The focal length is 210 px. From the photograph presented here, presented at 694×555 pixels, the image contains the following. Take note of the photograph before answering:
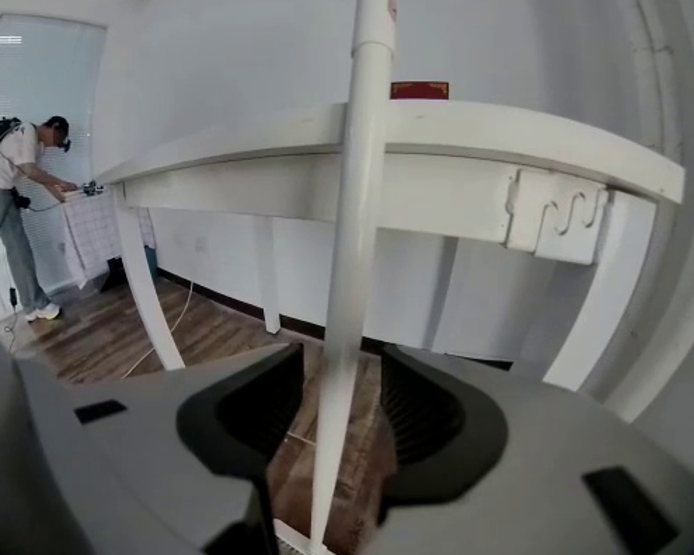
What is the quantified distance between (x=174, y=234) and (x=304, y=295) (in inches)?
39.74

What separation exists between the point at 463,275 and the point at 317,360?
2.148ft

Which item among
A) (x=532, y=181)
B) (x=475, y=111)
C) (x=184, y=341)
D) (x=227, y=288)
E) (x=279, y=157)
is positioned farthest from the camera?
(x=227, y=288)

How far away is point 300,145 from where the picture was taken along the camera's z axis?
10.3 cm

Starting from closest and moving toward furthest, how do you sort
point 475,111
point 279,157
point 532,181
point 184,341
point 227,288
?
1. point 475,111
2. point 532,181
3. point 279,157
4. point 184,341
5. point 227,288

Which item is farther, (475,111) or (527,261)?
(527,261)

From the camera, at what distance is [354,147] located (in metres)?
0.083

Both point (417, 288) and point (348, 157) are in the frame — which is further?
point (417, 288)

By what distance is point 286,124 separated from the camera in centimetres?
9.8

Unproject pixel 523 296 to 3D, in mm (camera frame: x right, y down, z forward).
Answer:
(601, 83, 612)

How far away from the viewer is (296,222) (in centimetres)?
78.5

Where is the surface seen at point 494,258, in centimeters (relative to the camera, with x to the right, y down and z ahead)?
(47.1, -4.8, 60.1)

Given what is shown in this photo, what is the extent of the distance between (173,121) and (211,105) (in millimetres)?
375

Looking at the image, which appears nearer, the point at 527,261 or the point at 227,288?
the point at 527,261

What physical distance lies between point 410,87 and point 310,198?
0.608 meters

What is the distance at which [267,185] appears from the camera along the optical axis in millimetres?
143

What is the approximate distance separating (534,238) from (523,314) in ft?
2.464

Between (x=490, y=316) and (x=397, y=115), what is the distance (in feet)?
2.622

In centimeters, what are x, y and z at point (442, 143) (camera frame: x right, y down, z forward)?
(4.6, -6.2, 8.2)

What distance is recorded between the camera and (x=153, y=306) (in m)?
0.417

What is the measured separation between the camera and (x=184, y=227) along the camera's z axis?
41.42 inches

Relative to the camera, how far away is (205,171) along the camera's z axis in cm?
15.6

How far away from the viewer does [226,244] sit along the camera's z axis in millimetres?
972
